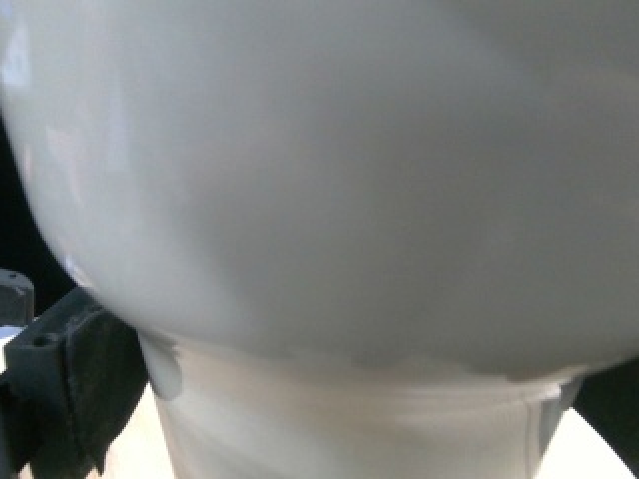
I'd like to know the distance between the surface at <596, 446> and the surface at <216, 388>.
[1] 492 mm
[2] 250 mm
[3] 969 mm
2
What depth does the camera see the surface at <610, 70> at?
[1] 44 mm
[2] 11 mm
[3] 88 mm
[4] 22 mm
1
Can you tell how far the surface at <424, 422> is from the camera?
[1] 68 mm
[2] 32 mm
1
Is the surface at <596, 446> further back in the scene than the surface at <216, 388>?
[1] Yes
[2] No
1
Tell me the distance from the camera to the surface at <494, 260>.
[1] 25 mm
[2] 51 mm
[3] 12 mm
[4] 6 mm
2
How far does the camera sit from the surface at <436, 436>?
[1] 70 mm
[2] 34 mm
1
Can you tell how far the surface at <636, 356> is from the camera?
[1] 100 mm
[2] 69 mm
2
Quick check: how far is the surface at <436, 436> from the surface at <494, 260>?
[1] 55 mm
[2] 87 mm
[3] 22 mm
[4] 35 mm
4
